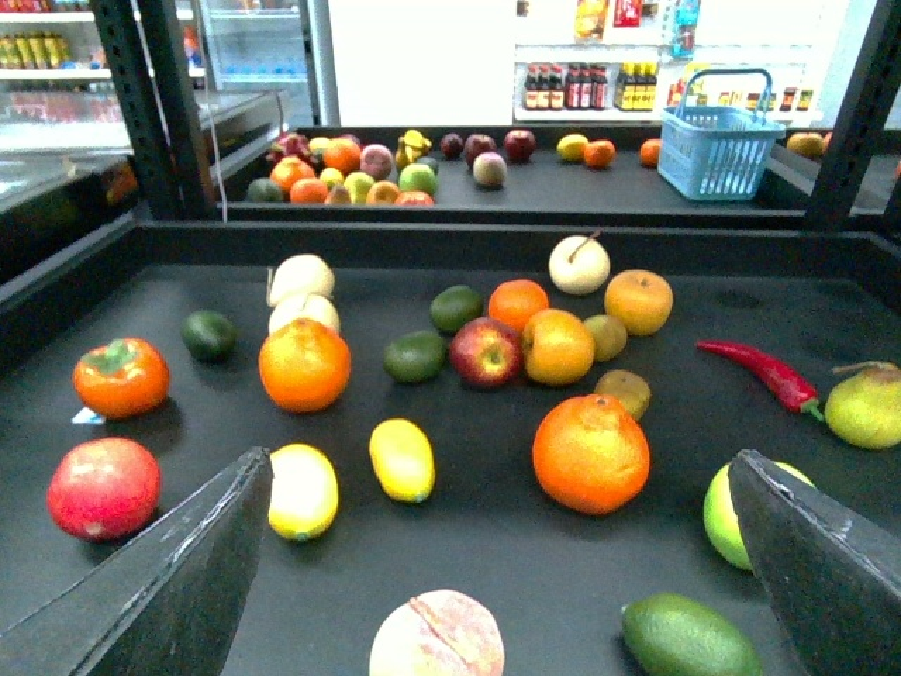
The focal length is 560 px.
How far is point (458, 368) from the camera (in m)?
0.69
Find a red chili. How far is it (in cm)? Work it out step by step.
Position in the image: (796, 393)
Edge pixels: (720, 341), (819, 408)
Size in pixels = sqrt((819 - 720)^2 + (408 - 341)^2) = 120 px
True size ≈ 14.9 cm
Distance from the camera = focal length * true size / size in pixels = 560 * 14.9 / 120 = 69.5 cm
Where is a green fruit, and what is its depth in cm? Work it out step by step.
Position in the image: (417, 355)
Edge pixels: (384, 368), (445, 347)
Size in pixels = sqrt((445 - 384)^2 + (368 - 347)^2) = 65 px
True size ≈ 8.1 cm
Distance from the camera = focal length * true size / size in pixels = 560 * 8.1 / 65 = 69.8 cm
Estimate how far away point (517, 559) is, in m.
0.48
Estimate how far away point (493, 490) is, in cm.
54.5
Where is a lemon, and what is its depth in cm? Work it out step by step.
Position in the image: (399, 444)
Edge pixels: (373, 465), (433, 455)
Size in pixels = sqrt((433 - 373)^2 + (465 - 455)^2) = 61 px
True size ≈ 5.7 cm
Distance from the camera = focal length * true size / size in pixels = 560 * 5.7 / 61 = 52.3 cm
